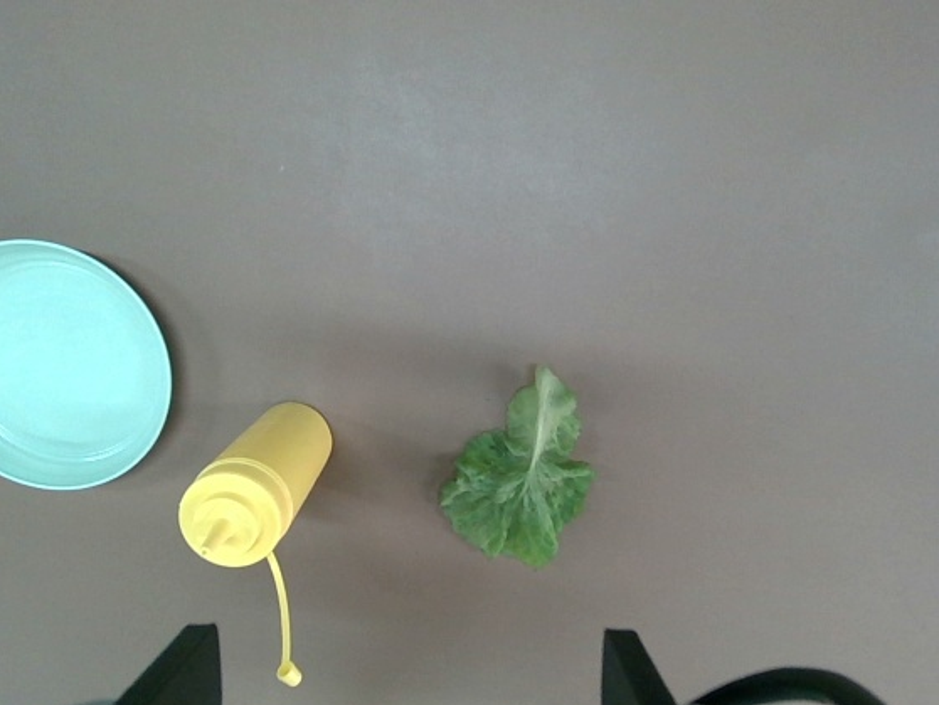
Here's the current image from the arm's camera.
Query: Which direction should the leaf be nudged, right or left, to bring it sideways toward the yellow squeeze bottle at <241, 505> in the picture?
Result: left
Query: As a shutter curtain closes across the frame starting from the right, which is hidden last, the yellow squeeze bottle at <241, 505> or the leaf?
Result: the yellow squeeze bottle
